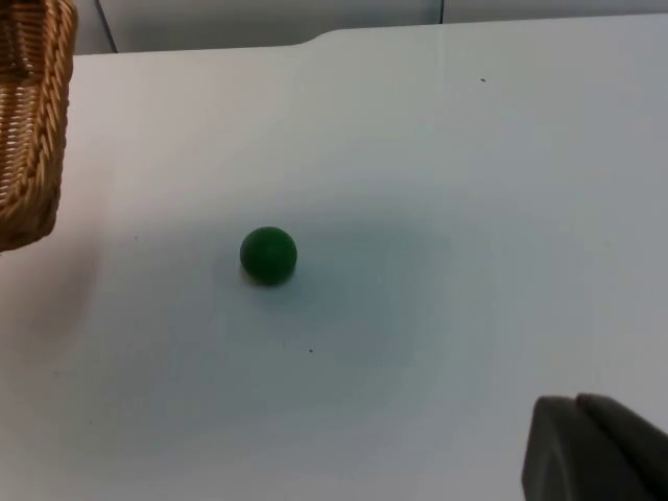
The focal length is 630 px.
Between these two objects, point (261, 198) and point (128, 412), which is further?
point (261, 198)

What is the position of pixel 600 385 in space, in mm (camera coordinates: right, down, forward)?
(177, 78, 425)

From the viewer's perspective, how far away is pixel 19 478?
1.335 feet

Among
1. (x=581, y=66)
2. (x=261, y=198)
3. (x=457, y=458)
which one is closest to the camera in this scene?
(x=457, y=458)

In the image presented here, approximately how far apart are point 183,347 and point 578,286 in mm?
298

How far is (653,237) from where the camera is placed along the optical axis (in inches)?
20.07

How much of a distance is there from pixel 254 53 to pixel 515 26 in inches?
11.77

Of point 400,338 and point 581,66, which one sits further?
point 581,66

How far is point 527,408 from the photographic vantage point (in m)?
0.418

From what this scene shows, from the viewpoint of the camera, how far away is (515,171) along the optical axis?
0.570 meters

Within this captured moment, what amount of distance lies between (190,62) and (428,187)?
0.335 m

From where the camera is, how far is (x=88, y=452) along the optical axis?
0.416 metres

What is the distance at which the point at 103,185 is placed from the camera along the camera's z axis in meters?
0.592

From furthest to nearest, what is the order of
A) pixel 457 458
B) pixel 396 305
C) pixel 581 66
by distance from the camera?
pixel 581 66 > pixel 396 305 > pixel 457 458

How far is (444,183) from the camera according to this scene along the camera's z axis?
567 mm

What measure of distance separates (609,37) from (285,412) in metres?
0.560

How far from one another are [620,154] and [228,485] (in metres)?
0.440

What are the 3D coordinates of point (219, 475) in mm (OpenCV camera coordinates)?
(-71, 129, 400)

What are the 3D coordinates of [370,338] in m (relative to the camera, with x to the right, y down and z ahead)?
(0.027, 0.051, 0.461)

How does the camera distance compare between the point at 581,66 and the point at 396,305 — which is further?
the point at 581,66

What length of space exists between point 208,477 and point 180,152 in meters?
0.333

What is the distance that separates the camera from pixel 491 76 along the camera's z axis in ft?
2.198

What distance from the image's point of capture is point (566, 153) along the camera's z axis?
1.910ft
